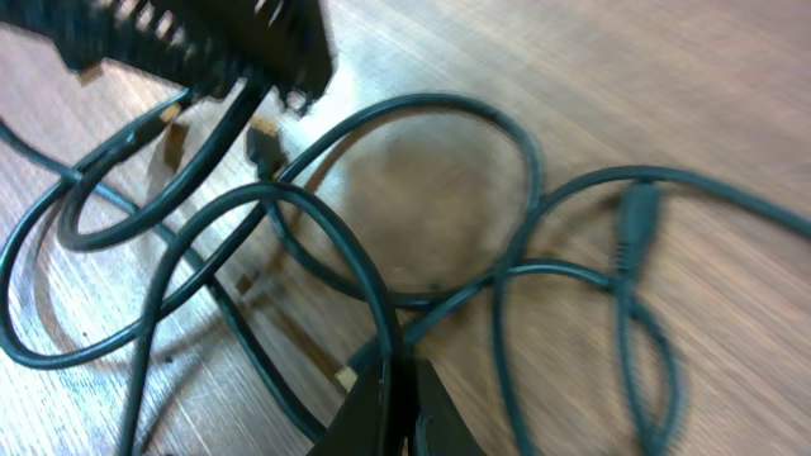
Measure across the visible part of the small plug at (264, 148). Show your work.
True size ≈ 1.7 cm
Edge pixels: (245, 154), (281, 144)
Apparent size = sqrt((281 - 245)^2 + (154 - 144)^2) = 37 px
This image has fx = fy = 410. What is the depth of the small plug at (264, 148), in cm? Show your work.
Depth = focal length * true size / apparent size = 410 * 1.7 / 37 = 18.8 cm
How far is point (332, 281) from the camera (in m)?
0.161
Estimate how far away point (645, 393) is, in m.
0.137
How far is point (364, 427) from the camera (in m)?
0.062
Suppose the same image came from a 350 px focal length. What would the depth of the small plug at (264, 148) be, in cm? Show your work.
Depth = focal length * true size / apparent size = 350 * 1.7 / 37 = 16.1 cm
